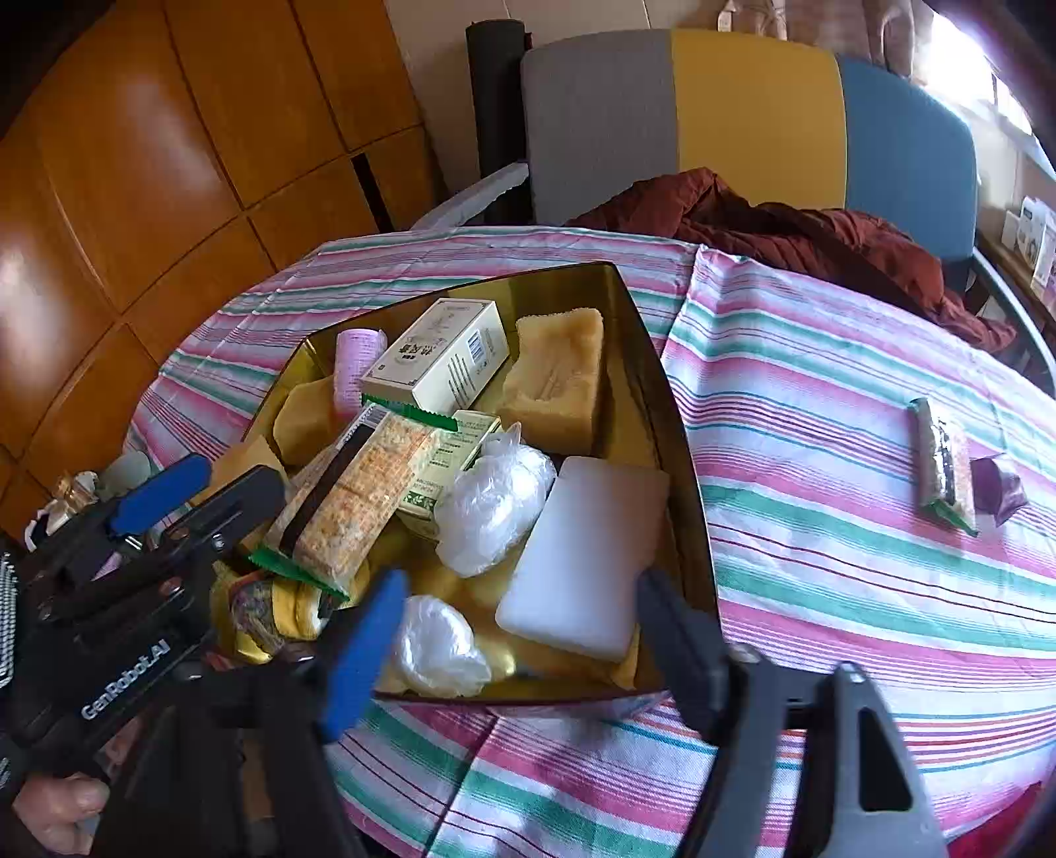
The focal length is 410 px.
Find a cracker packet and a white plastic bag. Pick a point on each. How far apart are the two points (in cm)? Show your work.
Cracker packet: at (359, 492), depth ≈ 17.8 cm
White plastic bag: at (492, 497), depth ≈ 17.7 cm
Difference across the image ≈ 6.2 cm
Depth difference = 17.8 − 17.7 = 0.1 cm
Distance = √(difference across the image² + depth difference²) = √(6.2² + 0.1²) = 6.2 cm
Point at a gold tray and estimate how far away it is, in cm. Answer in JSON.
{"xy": [667, 396], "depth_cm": 18.1}
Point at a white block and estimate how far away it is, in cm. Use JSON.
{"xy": [584, 554], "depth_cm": 17.1}
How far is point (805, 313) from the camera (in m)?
0.27
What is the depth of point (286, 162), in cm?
69.3
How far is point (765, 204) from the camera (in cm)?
40.1
